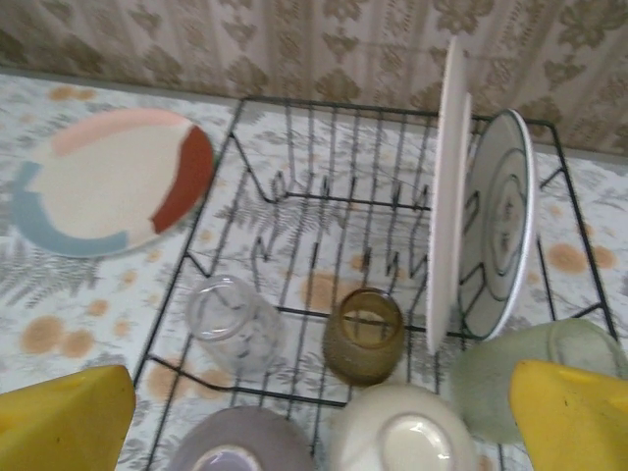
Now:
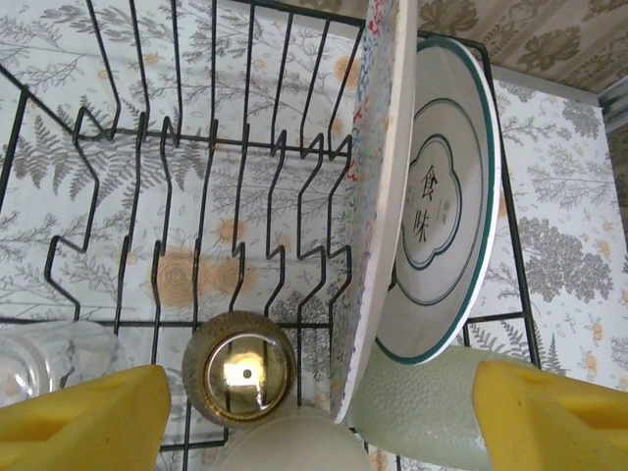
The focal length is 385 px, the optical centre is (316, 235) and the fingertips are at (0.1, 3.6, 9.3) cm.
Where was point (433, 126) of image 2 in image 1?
[508, 170]
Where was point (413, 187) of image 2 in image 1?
[496, 215]
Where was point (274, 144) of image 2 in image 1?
[392, 204]
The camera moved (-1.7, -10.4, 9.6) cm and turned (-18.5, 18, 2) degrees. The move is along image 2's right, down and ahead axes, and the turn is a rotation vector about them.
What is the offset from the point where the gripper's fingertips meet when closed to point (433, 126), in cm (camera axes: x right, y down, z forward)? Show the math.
Match in image 1: (508, 170)
Lens distortion: small
Corrected for the turn = (508, 170) rotated by (18.5, -18, -2) degrees = (381, 38)
Shift in y = 38 - 126 = -88 px
Pixels from centre = 38 - 235 = -197 px
Depth = (focal length · move down - pixels from centre · move ahead) / shift = (385 · (-10.4) - (-197) · 9.6) / (-88) = (-4004 - (-1891.2)) / (-88) = -2112.8 / (-88) = 24.0 cm
Right of the camera = (x - centre x) · depth / focal length = (433 - 316) · 24.0 / 385 = 7.3 cm
Down from the camera = (y - centre y) · depth / focal length = (126 - 235) · 24.0 / 385 = -6.8 cm
Offset = (right, down, depth) - fingertips = (7.3, -6.8, 24.0) - (0.1, 3.6, 9.3) = (7.2, -10.4, 14.7) cm
If I closed now, would that point be between the fingertips? no
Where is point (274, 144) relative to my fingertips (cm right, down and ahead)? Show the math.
Match in image 1: (392, 204)
Lens distortion: small
Corrected for the turn = (392, 204) rotated by (18.5, -18, -2) degrees = (266, 70)
Shift in y = 70 - 144 = -74 px
Pixels from centre = 70 - 235 = -165 px
Depth = (focal length · move down - pixels from centre · move ahead) / shift = (385 · (-10.4) - (-165) · 9.6) / (-74) = (-4004 - (-1584)) / (-74) = -2420 / (-74) = 32.7 cm
Right of the camera = (x - centre x) · depth / focal length = (274 - 316) · 32.7 / 385 = -3.6 cm
Down from the camera = (y - centre y) · depth / focal length = (144 - 235) · 32.7 / 385 = -7.7 cm
Offset = (right, down, depth) - fingertips = (-3.6, -7.7, 32.7) - (0.1, 3.6, 9.3) = (-3.7, -11.3, 23.4) cm
If I closed now, would that point be between the fingertips? no
